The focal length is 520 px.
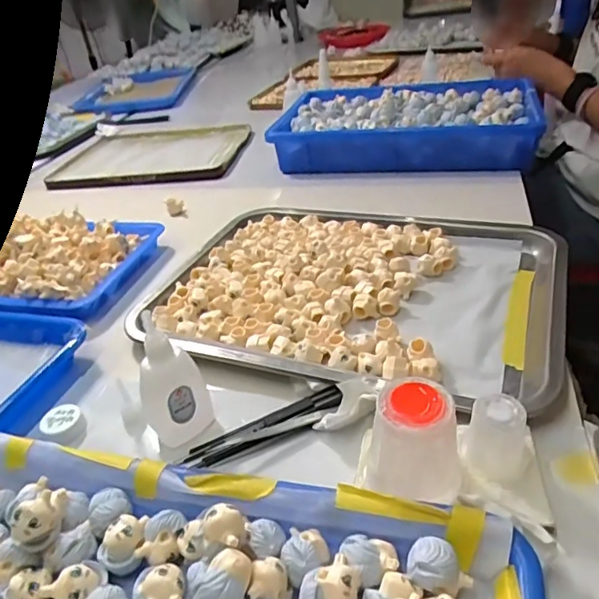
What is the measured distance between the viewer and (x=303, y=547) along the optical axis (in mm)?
255

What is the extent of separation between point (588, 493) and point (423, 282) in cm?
23.0

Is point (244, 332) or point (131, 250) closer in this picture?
point (244, 332)

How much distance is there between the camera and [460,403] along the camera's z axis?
0.333 m

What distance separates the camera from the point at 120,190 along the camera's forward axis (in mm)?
779

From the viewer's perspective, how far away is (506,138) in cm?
63.8

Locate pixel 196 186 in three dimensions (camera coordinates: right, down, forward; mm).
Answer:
(-151, -167, 760)

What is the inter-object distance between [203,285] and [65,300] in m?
0.128

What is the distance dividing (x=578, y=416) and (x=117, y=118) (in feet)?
3.540

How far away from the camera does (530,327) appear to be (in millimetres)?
427

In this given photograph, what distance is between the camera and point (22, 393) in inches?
14.67

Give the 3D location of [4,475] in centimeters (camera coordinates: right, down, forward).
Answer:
(-18.4, 11.0, 32.3)

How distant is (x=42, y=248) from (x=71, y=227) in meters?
0.058

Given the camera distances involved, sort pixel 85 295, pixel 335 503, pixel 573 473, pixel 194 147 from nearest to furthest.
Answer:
pixel 335 503, pixel 573 473, pixel 85 295, pixel 194 147

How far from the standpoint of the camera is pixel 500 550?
0.241m

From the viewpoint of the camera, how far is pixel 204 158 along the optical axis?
0.859 m

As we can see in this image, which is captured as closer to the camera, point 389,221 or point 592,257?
point 389,221

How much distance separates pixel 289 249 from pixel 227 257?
0.065 m

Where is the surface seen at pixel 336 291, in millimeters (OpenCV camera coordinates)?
(33, -7, 453)

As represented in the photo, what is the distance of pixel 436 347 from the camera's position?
0.397m

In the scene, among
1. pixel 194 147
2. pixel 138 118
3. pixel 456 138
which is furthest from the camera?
pixel 138 118

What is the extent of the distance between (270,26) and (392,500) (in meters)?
1.599
